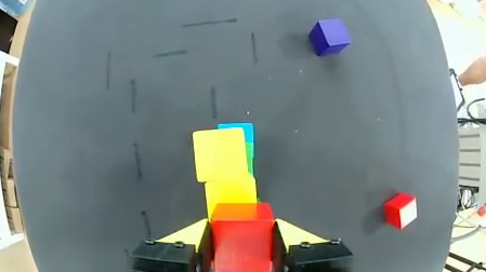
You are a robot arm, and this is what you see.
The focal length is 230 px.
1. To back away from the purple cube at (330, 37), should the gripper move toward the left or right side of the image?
left
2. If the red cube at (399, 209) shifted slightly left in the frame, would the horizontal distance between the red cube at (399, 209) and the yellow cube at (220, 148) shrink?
yes
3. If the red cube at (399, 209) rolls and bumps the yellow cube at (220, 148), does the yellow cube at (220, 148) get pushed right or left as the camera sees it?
left
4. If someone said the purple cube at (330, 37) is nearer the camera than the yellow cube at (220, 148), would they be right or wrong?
wrong
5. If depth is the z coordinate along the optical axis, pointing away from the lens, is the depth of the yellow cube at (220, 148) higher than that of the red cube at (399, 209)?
no
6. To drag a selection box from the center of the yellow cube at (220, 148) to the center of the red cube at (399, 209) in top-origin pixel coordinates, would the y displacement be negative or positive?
positive
